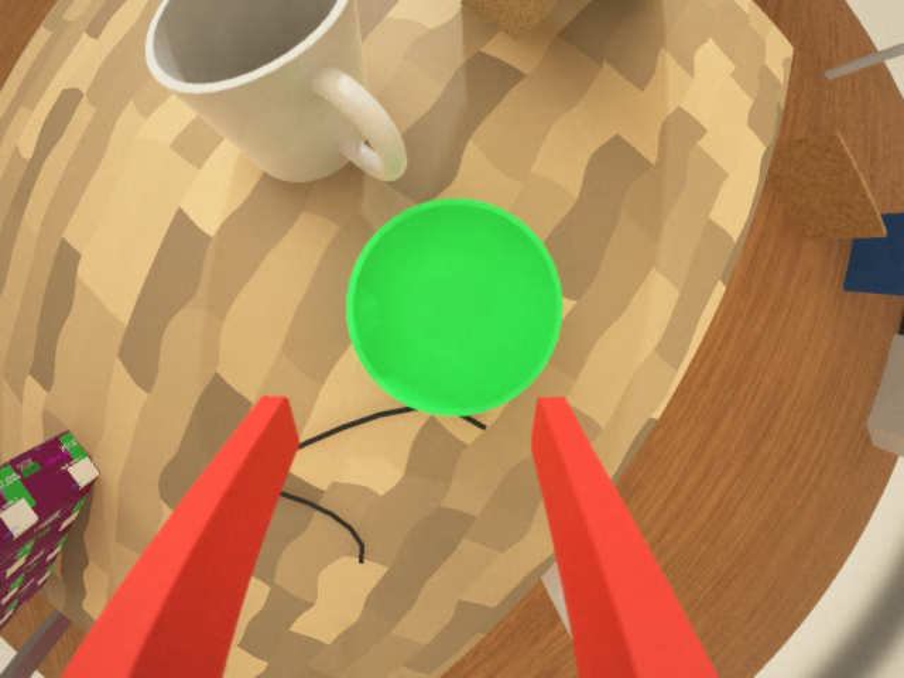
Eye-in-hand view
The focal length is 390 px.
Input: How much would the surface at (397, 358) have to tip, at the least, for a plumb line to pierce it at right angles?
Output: about 49 deg
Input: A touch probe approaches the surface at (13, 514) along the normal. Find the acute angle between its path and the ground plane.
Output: about 0 deg
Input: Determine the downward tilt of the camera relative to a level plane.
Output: about 79 deg
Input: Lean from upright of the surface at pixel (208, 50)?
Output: about 0 deg
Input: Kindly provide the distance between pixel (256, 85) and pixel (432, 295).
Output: about 13 cm
